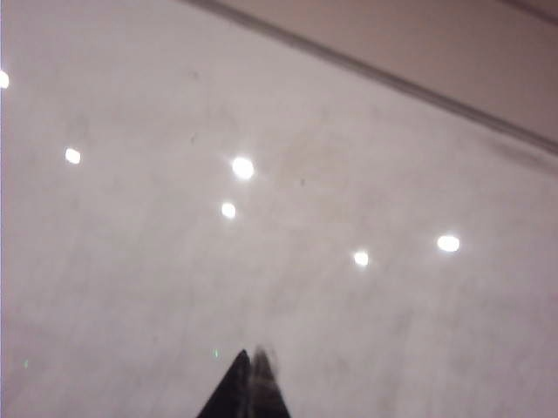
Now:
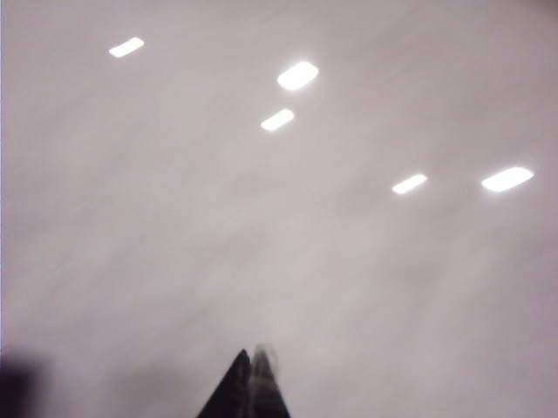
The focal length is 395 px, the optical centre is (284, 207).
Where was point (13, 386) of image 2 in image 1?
out of view
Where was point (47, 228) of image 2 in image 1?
out of view
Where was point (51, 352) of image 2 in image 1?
out of view
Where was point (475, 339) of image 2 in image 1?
out of view
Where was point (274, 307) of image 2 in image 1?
out of view
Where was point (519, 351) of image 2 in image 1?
out of view
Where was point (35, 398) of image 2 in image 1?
out of view
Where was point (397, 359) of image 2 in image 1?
out of view
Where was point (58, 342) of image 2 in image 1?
out of view
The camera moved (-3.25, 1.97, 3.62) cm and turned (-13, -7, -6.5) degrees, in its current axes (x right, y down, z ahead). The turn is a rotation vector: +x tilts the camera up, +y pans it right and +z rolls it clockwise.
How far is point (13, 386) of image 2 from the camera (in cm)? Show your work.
In image 1: out of view, so can't triangulate
Depth by eye ~ 38.8 cm
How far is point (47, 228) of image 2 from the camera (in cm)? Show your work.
In image 1: out of view, so can't triangulate
Depth by eye ~ 38.2 cm
